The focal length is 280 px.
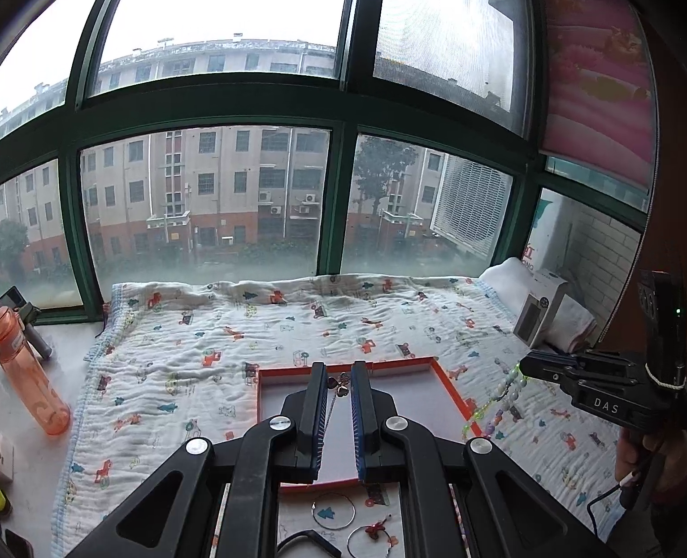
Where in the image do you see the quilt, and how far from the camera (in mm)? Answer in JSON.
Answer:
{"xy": [206, 344], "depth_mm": 445}

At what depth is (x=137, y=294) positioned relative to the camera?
47.2 centimetres

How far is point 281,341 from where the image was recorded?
49.2 centimetres

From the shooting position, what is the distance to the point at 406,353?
50.6cm

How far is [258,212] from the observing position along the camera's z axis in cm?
56.2

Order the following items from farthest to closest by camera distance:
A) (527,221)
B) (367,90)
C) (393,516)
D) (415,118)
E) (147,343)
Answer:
1. (527,221)
2. (415,118)
3. (367,90)
4. (147,343)
5. (393,516)

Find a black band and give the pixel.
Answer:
(309, 542)

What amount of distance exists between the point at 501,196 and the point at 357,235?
20.51 inches

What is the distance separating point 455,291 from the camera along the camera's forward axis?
74.4cm

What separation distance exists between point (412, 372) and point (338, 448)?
0.20m

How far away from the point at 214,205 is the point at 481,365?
25.40 inches

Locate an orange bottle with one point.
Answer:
[24, 371]

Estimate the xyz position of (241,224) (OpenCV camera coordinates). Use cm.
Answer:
(-22.0, -12.0, 56.1)

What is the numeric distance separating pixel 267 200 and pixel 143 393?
0.44 meters

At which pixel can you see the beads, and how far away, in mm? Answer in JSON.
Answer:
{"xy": [504, 391], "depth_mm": 225}

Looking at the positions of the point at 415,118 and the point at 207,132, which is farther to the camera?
the point at 415,118

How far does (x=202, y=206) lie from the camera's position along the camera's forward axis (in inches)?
20.14

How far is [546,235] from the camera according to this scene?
35.45 inches

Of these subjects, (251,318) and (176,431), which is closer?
(176,431)

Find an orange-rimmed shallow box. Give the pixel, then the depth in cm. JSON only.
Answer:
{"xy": [448, 382], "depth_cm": 40.9}

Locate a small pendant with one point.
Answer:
(341, 386)

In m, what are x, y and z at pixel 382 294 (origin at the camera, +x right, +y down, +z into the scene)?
(0.098, 0.038, 0.684)

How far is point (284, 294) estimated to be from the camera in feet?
2.00
